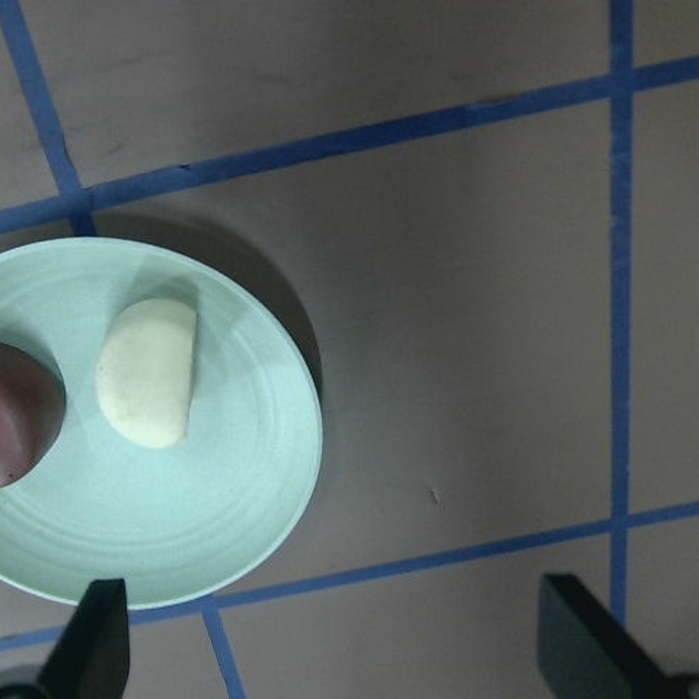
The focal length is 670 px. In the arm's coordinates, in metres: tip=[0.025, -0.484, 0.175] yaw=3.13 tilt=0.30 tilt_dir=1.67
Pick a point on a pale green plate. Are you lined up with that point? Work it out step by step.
Pale green plate: at (176, 520)
Where the gripper would land: (292, 348)
Offset right in the image: about -0.059 m
Offset up in the image: about -0.107 m
Image right, in the arm's axes = (cos(yaw), sin(yaw)) = (cos(3.13), sin(3.13)) = (-1.000, 0.012)
Image up, in the arm's axes = (-sin(yaw), cos(yaw)) = (-0.012, -1.000)
Move = offset right * image right + offset up * image up = -0.059 * (-1.000, 0.012) + (-0.107) * (-0.012, -1.000) = (0.060, 0.106) m
New position = tip + move = (0.025, -0.484) + (0.060, 0.106) = (0.085, -0.378) m
Distance to move = sqrt(0.060^2 + 0.106^2) = 0.122 m
Lined up (within 0.02 m)? 0.122 >= 0.02, so no
